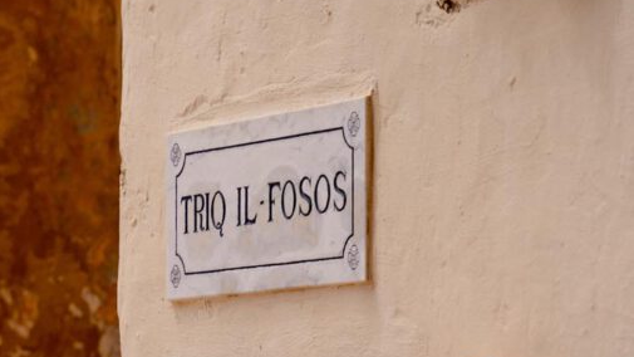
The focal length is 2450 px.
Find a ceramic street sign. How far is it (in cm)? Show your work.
Pixel: (269, 201)
Edge pixels: (168, 250), (367, 155)
Apparent span = sqrt((367 - 168)**2 + (250 - 155)**2) = 221 px
True span ~ 22.8 cm
Depth = focal length * true span / apparent span = 2450 * 22.8 / 221 = 252.8 cm
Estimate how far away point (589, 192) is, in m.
2.19
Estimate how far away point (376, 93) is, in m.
2.42
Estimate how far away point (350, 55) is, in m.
2.45
